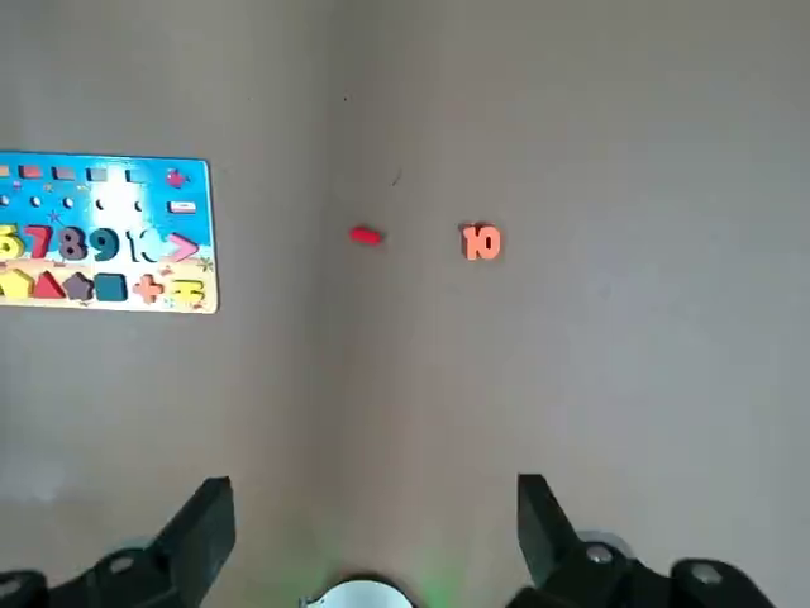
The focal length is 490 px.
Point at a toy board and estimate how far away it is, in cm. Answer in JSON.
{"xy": [110, 233], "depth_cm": 56.7}
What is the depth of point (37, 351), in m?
0.617
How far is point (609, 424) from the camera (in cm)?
61.8
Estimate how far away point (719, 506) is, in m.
0.645
